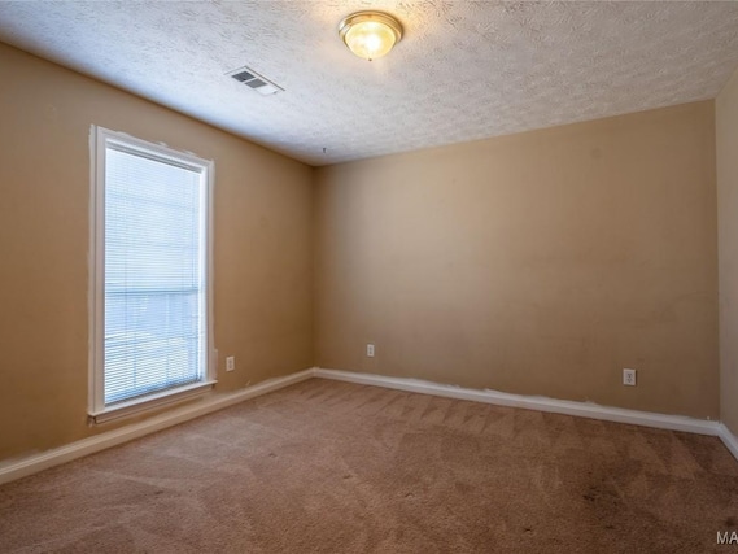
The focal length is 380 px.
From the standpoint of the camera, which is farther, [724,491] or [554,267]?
[554,267]

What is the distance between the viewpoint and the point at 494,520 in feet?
5.87

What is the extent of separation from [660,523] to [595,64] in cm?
252

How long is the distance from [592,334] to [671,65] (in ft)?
6.40

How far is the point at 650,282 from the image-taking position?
2863mm

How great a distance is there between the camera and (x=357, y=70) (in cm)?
243

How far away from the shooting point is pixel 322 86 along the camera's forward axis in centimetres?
263

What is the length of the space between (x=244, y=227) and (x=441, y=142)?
6.77ft

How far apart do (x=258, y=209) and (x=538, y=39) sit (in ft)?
9.06

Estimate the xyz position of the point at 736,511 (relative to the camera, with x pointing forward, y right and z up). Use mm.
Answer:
(1787, 1802, -1151)

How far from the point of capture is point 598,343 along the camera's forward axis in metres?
3.05

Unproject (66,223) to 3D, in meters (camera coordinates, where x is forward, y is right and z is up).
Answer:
(2.46, -1.88, 0.33)

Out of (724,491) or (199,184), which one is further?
(199,184)

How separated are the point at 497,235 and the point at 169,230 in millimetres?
2793

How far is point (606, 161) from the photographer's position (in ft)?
9.91

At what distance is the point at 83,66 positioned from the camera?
8.02ft

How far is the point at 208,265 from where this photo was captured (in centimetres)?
332

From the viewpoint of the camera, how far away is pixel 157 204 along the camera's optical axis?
117 inches

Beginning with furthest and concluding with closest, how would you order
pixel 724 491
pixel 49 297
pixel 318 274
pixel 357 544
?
1. pixel 318 274
2. pixel 49 297
3. pixel 724 491
4. pixel 357 544

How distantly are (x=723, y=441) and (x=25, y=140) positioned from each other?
4849mm

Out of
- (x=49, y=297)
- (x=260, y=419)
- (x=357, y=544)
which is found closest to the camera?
(x=357, y=544)

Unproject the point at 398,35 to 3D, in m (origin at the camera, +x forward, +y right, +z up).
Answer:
(2.02, 0.16, 1.28)

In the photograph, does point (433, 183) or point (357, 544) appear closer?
point (357, 544)
